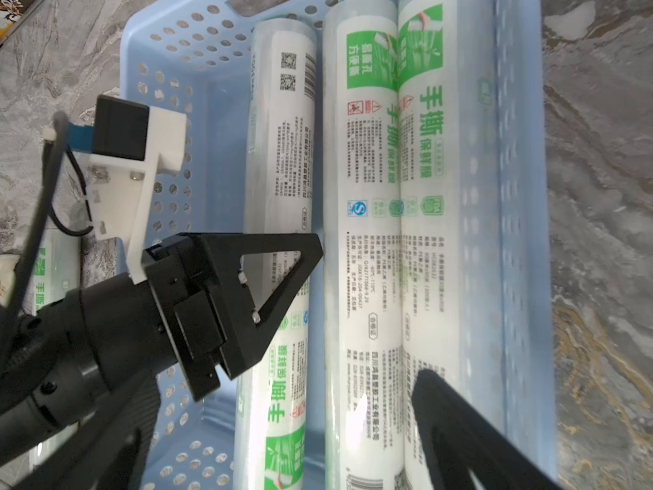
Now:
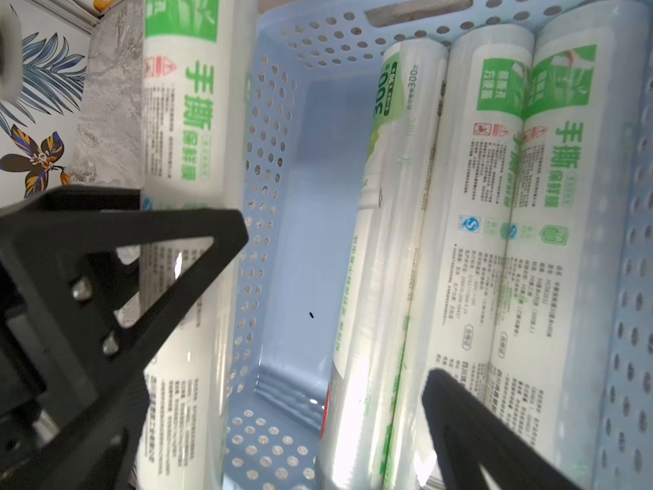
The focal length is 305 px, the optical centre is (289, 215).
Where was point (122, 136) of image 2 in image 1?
[35, 173]
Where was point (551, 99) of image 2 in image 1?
[413, 66]
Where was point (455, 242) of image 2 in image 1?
[347, 229]
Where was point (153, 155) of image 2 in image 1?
moved
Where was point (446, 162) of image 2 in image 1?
[330, 147]
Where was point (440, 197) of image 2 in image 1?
[330, 184]
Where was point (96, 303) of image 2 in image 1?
moved
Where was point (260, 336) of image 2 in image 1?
hidden
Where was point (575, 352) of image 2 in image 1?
[467, 322]
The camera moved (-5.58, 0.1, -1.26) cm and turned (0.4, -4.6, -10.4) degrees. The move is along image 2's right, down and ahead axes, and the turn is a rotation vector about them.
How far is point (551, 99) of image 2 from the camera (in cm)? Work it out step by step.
In image 1: (413, 66)
Lens distortion: small, but non-square pixels can throw off triangulation
Estimated depth ~ 17.2 cm
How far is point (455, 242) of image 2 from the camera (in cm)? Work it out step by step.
In image 1: (347, 229)
Lens distortion: small
Corrected for the turn = (347, 229) rotated by (-0.4, 4.6, 10.4) degrees = (369, 244)
Parallax in x = 369 - 455 = -86 px
Pixels from centre = 369 - 289 = 80 px
Depth = (focal length * move right - pixels from centre * move ahead) / parallax = (305 * (-5.58) - 80 * (-1.26)) / (-86) = (-1701.9 - (-100.8)) / (-86) = -1601.1 / (-86) = 18.6 cm
